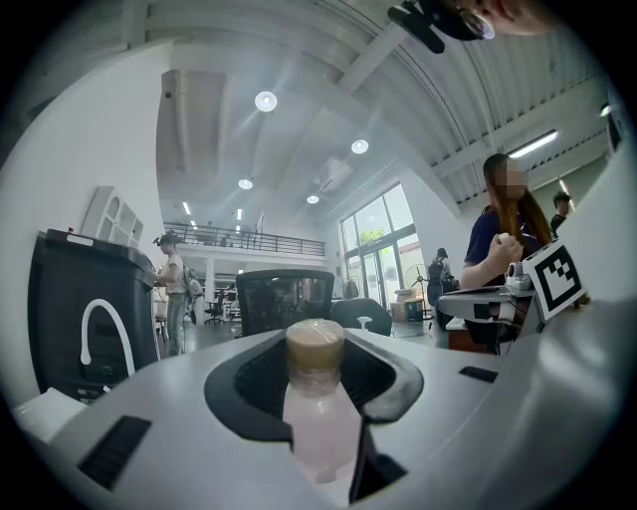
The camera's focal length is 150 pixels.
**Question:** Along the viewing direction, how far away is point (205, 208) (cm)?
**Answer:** 535.9 cm

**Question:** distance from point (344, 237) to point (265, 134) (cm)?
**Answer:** 528.6 cm

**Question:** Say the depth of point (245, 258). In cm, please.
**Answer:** 559.8 cm

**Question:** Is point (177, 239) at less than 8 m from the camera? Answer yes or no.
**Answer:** yes

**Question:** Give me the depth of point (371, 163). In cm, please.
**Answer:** 478.1 cm

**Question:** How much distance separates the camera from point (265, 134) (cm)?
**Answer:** 392.1 cm

